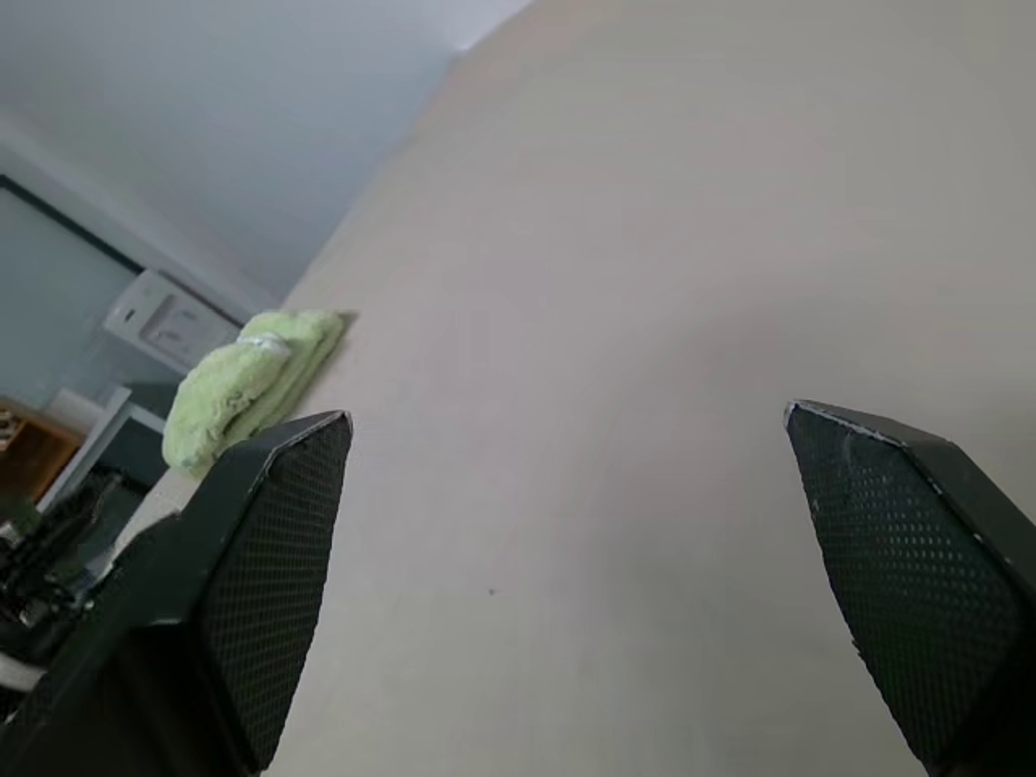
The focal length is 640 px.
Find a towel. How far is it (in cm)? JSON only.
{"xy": [243, 389], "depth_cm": 49.2}
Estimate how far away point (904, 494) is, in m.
0.072
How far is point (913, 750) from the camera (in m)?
0.070
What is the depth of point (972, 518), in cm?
6.3
